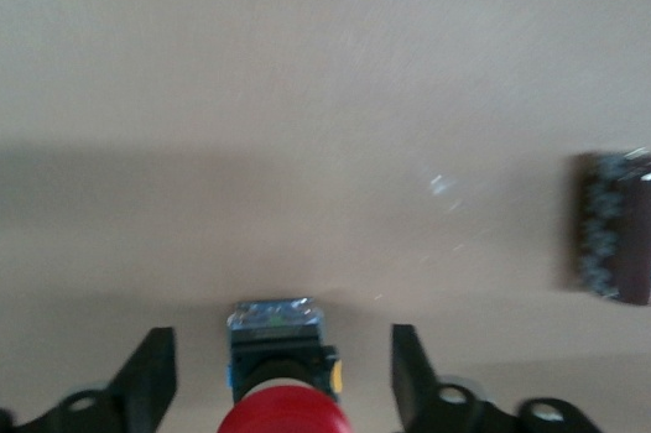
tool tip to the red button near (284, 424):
40 millimetres
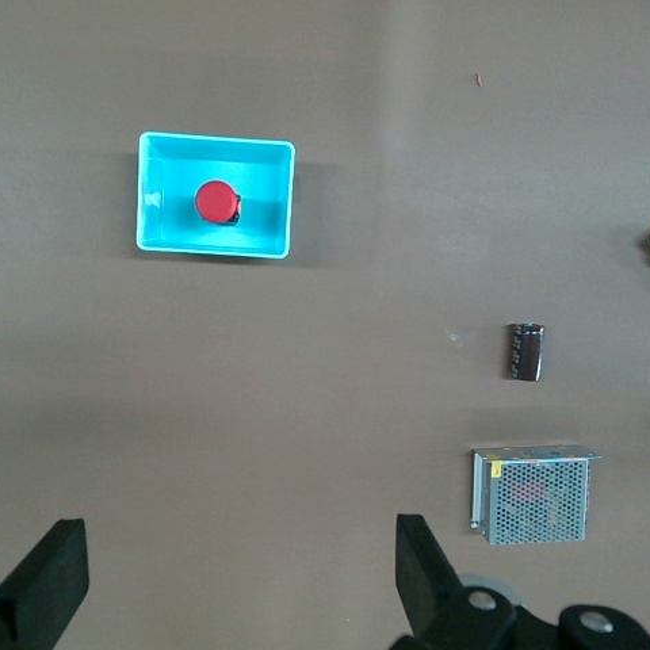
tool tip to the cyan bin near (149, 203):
414 millimetres
